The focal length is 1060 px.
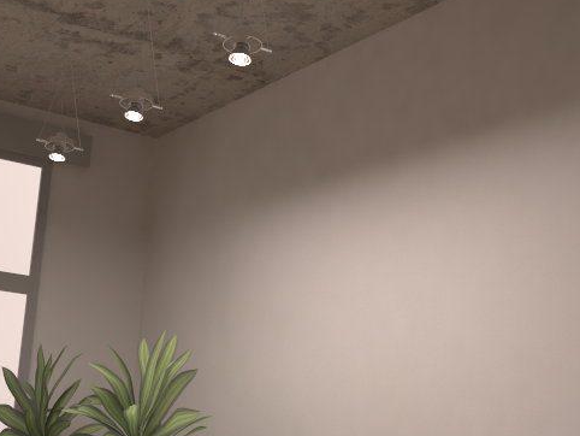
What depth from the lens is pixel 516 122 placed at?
3.64m

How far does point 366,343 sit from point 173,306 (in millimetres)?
1702

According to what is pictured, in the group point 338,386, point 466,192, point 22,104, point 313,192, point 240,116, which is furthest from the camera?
point 22,104

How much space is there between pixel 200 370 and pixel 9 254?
3.97 ft

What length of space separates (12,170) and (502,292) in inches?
119

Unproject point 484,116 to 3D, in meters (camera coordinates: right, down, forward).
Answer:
(0.69, -0.36, 3.79)

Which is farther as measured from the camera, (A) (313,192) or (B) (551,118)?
(A) (313,192)

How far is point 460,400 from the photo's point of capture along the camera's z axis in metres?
3.62

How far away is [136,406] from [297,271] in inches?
42.0

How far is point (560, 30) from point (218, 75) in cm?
195

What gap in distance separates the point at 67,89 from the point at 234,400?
1.80m

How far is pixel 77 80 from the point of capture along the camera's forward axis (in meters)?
5.25

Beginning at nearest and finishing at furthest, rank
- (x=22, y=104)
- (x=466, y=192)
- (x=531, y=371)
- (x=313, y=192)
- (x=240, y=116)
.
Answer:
1. (x=531, y=371)
2. (x=466, y=192)
3. (x=313, y=192)
4. (x=240, y=116)
5. (x=22, y=104)

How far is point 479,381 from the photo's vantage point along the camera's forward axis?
11.7ft

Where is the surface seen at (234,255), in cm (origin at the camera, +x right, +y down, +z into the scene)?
(-27, 18, 511)

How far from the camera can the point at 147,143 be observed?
19.9 feet

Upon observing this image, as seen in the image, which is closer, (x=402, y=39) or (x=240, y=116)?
(x=402, y=39)

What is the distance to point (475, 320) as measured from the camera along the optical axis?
363 centimetres

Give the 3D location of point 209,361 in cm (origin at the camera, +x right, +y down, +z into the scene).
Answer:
(-39, 70, 513)

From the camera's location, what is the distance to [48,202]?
5.69 m

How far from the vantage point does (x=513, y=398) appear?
3414mm

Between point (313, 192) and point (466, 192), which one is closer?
point (466, 192)

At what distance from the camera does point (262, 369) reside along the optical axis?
15.5 feet
